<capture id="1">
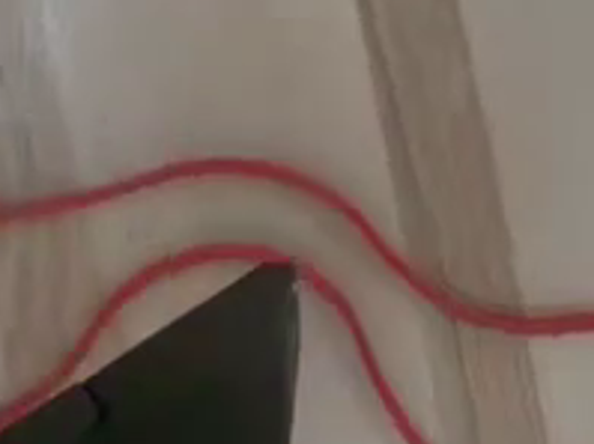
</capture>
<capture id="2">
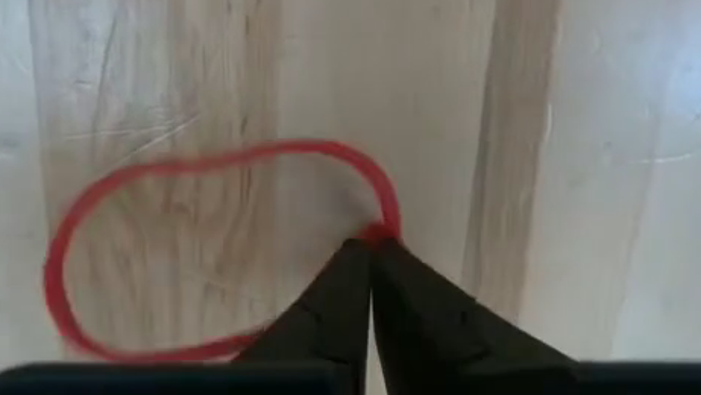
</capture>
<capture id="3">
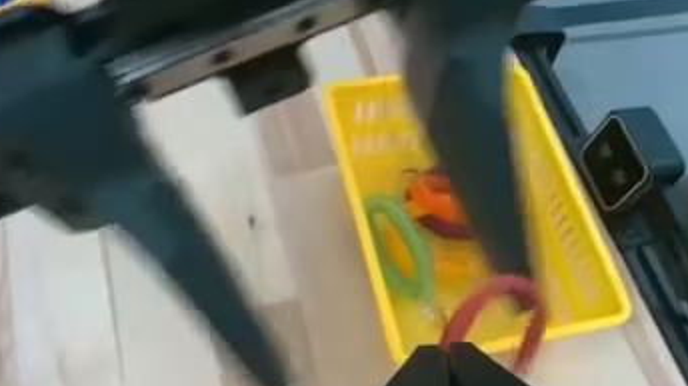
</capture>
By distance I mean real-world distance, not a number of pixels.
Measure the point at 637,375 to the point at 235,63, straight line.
27.8 cm
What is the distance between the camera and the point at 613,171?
36.1 cm
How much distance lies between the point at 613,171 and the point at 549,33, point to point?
13.1 cm
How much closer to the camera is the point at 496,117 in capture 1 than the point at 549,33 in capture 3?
30.6 cm
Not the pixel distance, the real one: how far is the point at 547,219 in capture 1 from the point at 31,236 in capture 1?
7.5 cm
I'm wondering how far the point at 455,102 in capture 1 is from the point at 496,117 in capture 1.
0.7 cm
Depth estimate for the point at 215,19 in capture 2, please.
8.4 cm
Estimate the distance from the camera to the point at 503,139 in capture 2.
10.2 cm
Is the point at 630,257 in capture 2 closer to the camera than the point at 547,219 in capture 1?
yes
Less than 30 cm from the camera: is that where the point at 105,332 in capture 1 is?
yes
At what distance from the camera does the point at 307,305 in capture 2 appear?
7.3 cm
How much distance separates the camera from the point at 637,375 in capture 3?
32.5 cm
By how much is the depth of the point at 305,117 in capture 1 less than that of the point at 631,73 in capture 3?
149.8 cm
